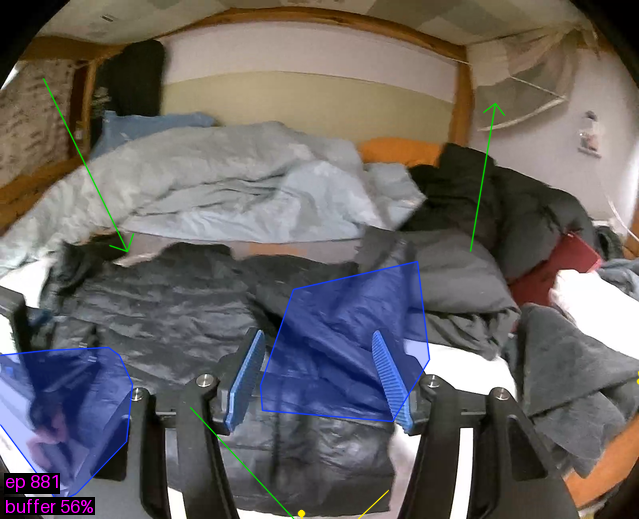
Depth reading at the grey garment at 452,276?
It's about 31.2 cm away.

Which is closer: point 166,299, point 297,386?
I'd say point 297,386.

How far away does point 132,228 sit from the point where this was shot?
Its depth is about 55.8 cm.

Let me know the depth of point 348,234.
I'd say 61.4 cm.

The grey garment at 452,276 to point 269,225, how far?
My estimate is 41.1 cm.

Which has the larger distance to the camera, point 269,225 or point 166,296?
Point 269,225 is further away.

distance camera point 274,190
74.8 cm, roughly.

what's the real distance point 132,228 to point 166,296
approx 42.5 cm

